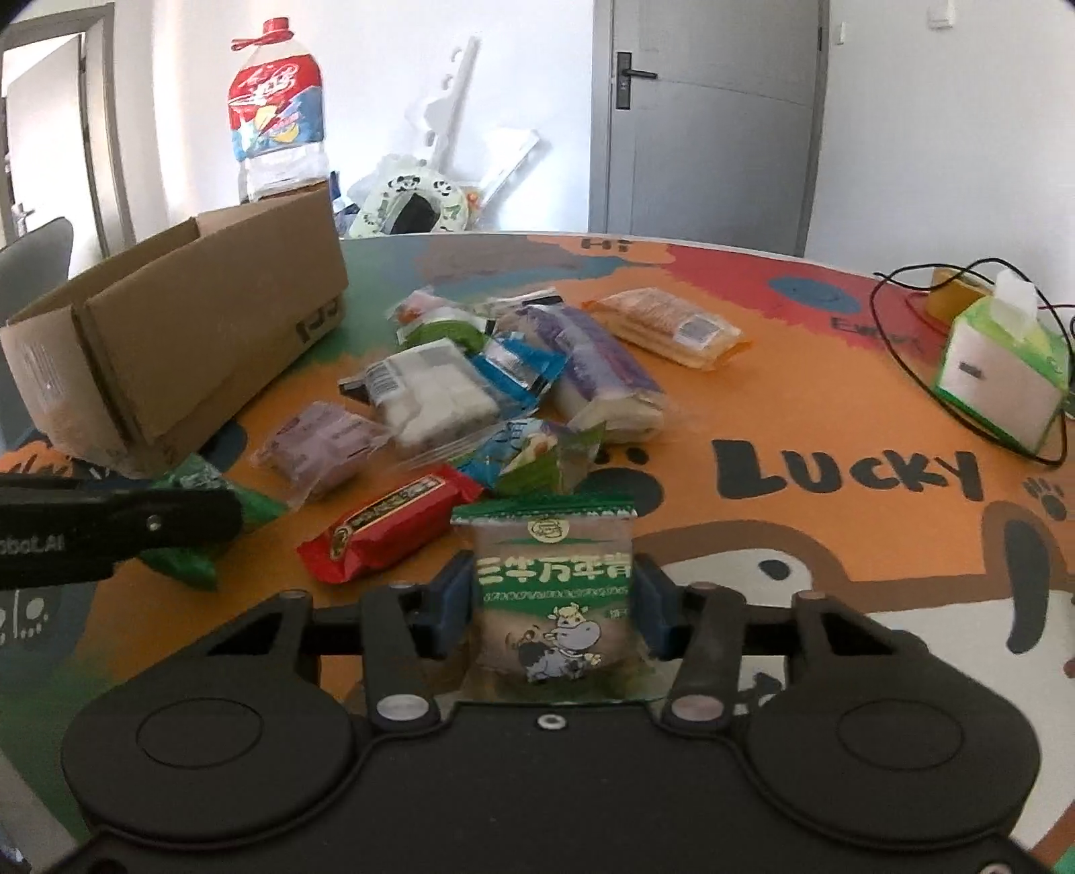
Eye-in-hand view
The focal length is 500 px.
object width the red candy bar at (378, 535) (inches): 0.9
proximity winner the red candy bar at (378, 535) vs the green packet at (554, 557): green packet
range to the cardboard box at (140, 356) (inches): 6.5
